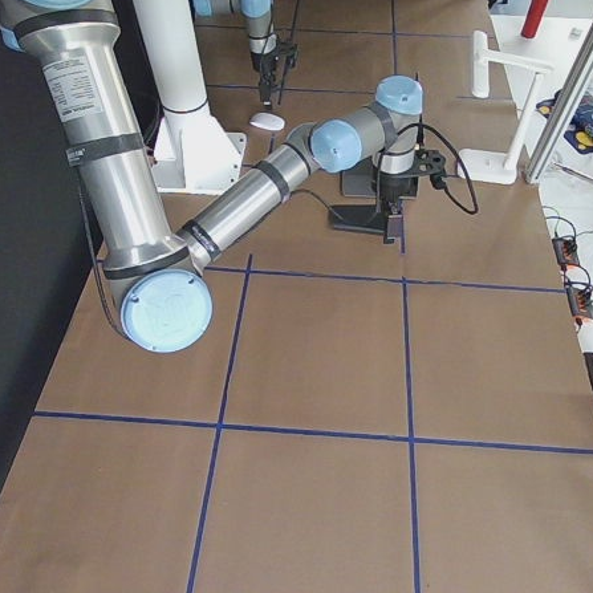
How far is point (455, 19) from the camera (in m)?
2.00
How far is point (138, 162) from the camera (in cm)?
61.4
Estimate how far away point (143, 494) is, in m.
0.95
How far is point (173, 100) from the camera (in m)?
1.25
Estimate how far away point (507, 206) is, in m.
1.39
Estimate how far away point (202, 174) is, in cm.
143.1
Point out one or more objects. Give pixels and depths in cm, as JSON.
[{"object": "white computer mouse", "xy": [264, 120], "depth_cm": 158.0}, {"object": "orange black connector block", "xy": [577, 280], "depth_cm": 136.2}, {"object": "aluminium frame post", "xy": [533, 173], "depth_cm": 141.2}]
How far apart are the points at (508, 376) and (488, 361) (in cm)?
5.2
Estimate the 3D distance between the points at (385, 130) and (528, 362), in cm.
65.4
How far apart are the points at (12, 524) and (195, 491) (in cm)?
33.9
